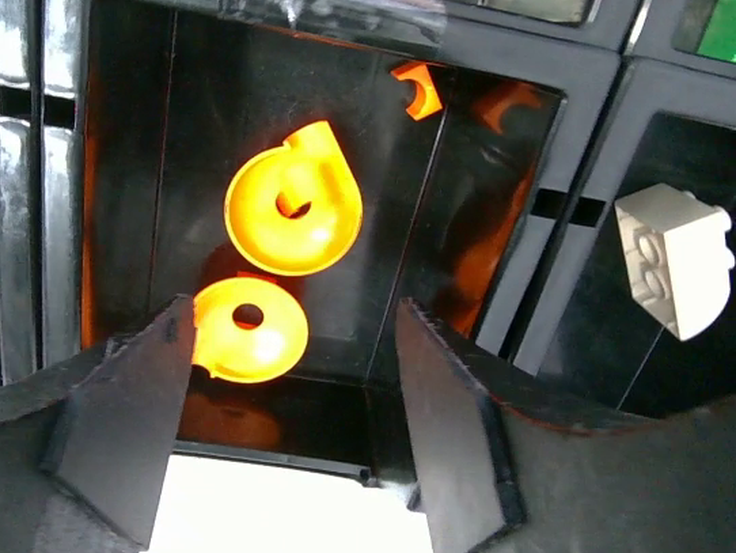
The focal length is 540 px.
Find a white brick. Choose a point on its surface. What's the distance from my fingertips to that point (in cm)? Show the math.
Where the fingertips would meet: at (292, 308), depth: about 14.9 cm
White brick: at (675, 256), depth: about 18.0 cm
Ahead = object depth - fingertip depth = 18.0 - 14.9 = 3.1 cm
Right of the fingertips: about 12.9 cm
Down from the fingertips: about -1.4 cm
Distance = sqrt(ahead^2 + right^2 + down^2) = sqrt(3.1^2 + 12.9^2 + (-1.4)^2) = 13.3 cm
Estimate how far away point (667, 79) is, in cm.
11.3
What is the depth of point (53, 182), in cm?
11.9
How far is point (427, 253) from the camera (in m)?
0.200
